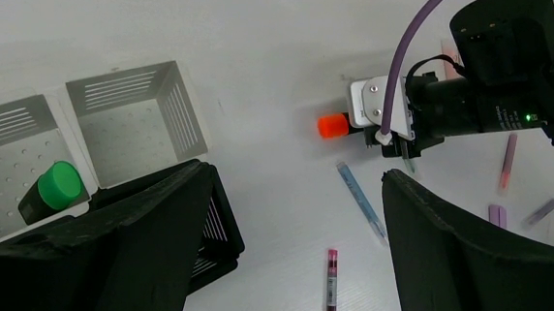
side offset from the jaws to the green-capped highlighter seen at (59, 186):
left: 151 millimeters
jaw tips to the green-capped highlighter seen at (59, 186) forward along the gripper's pointing direction:
40 millimeters
